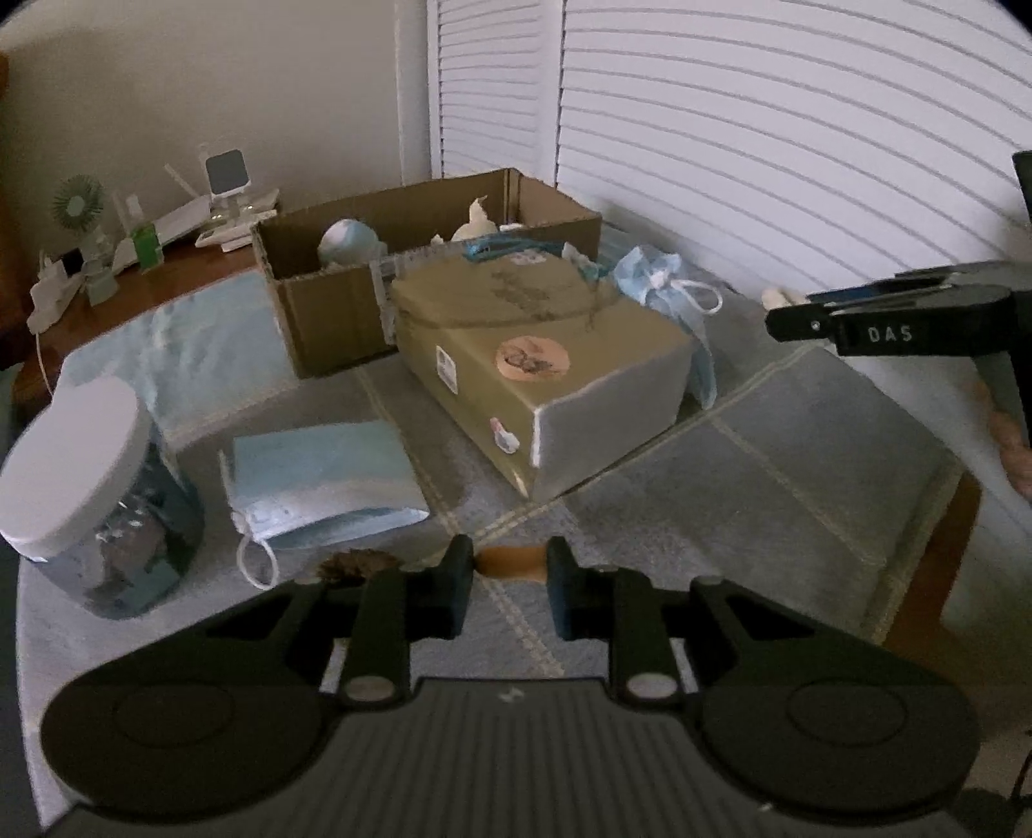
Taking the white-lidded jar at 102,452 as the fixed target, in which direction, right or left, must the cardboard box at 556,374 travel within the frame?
left
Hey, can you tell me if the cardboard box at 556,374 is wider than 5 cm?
yep
